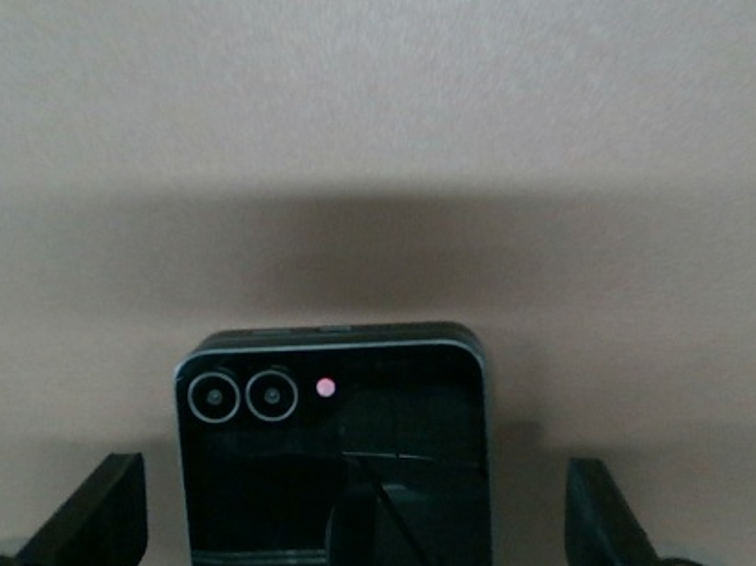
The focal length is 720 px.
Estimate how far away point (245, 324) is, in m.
0.169
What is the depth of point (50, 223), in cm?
16.7
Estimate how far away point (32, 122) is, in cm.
16.4
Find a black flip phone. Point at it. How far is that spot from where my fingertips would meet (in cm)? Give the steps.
Where the fingertips would meet: at (358, 473), depth ≈ 16.4 cm
Black flip phone: at (333, 440), depth ≈ 14.1 cm
Forward = object depth - fingertip depth = 14.1 - 16.4 = -2.3 cm
Right of the fingertips ≈ -0.3 cm
Down from the fingertips ≈ -1.6 cm
Straight-line distance = sqrt(forward^2 + right^2 + down^2) = sqrt((-2.3)^2 + (-0.3)^2 + (-1.6)^2) = 2.8 cm
